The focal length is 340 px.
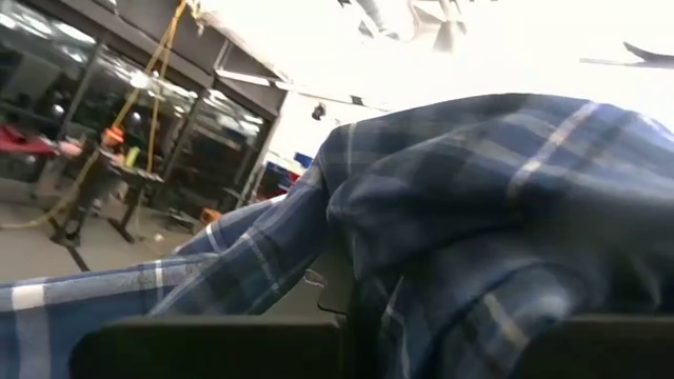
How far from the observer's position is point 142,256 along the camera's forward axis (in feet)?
11.699

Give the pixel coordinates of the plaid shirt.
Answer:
(474, 190)

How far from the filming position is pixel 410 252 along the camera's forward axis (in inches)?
2.83

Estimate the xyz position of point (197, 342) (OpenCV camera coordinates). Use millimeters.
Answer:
(-14, 16, 35)

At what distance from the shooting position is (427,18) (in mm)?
2241

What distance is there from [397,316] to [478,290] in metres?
0.018

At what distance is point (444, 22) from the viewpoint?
2.192m

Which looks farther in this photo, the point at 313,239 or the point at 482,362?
the point at 313,239

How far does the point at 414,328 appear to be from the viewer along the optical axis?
63 millimetres

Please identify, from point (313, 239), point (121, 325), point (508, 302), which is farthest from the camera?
point (313, 239)

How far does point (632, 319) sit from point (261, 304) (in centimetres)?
8.9

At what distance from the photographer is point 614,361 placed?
0.121 feet

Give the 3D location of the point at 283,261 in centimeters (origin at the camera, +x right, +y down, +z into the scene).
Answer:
(-1.6, 2.2, 10.4)

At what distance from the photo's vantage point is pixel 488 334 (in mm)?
40

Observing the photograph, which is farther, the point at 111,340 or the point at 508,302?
the point at 508,302

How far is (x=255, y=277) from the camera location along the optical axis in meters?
0.103

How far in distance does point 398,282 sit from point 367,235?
0.040ft
